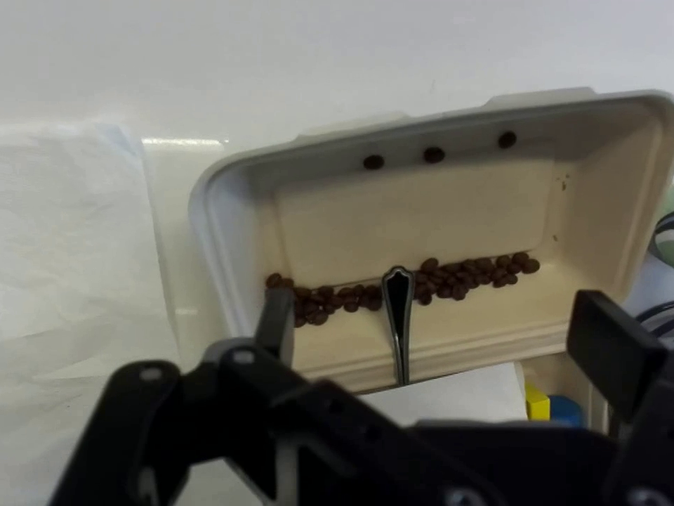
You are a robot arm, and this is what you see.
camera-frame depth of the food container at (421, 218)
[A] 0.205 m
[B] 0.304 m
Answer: [B] 0.304 m
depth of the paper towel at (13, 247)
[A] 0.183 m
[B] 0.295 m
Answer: [B] 0.295 m
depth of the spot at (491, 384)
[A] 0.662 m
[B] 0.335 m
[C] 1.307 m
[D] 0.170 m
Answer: [B] 0.335 m
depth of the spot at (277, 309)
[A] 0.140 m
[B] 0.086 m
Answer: [A] 0.140 m
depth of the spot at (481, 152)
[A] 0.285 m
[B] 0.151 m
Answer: [A] 0.285 m
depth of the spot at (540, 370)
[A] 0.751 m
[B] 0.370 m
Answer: [B] 0.370 m
